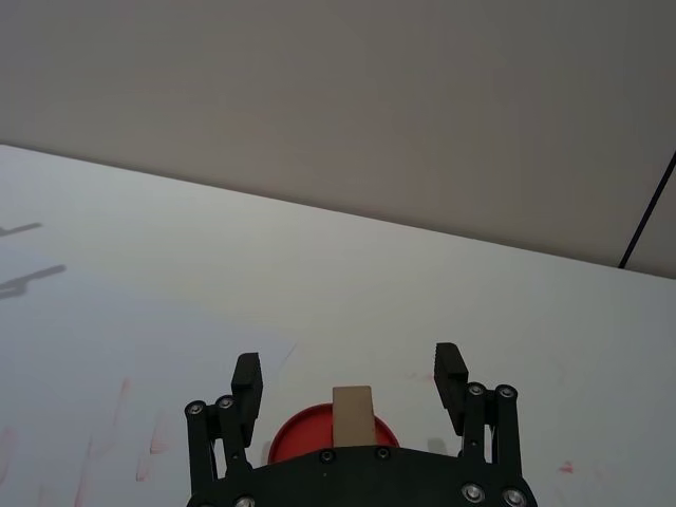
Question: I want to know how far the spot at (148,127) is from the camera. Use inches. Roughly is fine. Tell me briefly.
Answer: The spot at (148,127) appears at a camera distance of 18 in.

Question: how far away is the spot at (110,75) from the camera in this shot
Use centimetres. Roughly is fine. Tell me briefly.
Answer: From the viewpoint of this photo, the spot at (110,75) is 43 cm away.

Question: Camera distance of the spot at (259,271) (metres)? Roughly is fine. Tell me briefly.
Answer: The spot at (259,271) has a depth from the camera of 0.33 m.

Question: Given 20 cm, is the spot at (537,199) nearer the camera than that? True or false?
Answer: False

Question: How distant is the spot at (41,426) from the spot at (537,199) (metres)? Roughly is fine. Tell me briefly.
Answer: The Euclidean distance from the spot at (537,199) to the spot at (41,426) measures 0.38 m.

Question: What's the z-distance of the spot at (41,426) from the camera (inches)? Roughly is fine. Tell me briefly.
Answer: From the viewpoint of this photo, the spot at (41,426) is 8 in away.

